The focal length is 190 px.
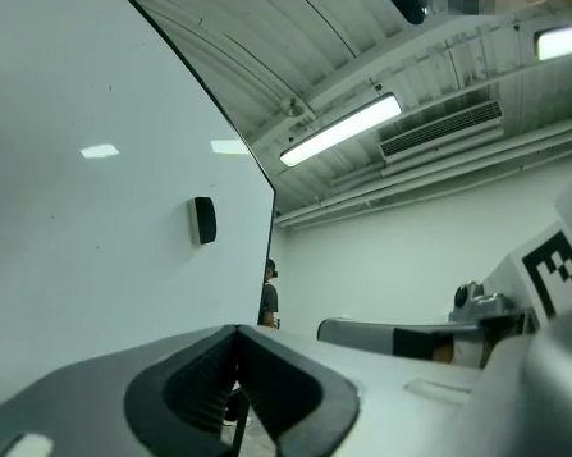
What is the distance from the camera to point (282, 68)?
1.219 m

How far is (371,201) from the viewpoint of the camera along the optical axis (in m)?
2.261

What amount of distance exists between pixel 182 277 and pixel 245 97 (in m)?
1.656

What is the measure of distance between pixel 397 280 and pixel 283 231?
63.78 inches

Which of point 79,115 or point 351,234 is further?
point 351,234

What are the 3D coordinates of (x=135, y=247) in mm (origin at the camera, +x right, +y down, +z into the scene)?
(-234, 30, 242)

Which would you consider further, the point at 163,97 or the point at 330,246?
the point at 330,246

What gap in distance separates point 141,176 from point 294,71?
4.917 ft

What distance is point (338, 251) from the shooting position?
92.39 inches

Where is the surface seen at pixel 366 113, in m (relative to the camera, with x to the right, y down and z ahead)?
(0.586, -0.788, 1.243)

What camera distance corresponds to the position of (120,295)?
8.31 inches

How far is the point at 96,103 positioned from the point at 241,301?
585 mm

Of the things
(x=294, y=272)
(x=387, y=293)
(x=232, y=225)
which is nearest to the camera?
(x=232, y=225)

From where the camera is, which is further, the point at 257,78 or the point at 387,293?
the point at 387,293

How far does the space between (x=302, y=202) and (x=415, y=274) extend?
166.5 cm

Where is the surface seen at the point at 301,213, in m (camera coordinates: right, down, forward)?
(0.189, -0.187, 2.386)

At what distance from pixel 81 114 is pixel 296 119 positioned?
4.949 ft

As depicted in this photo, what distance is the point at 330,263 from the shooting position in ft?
7.716

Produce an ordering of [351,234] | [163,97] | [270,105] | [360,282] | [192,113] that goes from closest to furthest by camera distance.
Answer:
[163,97] → [192,113] → [270,105] → [360,282] → [351,234]

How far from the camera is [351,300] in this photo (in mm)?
2044

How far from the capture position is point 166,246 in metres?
0.307

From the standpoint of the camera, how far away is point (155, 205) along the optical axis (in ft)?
0.937

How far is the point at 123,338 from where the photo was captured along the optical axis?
20.2 cm
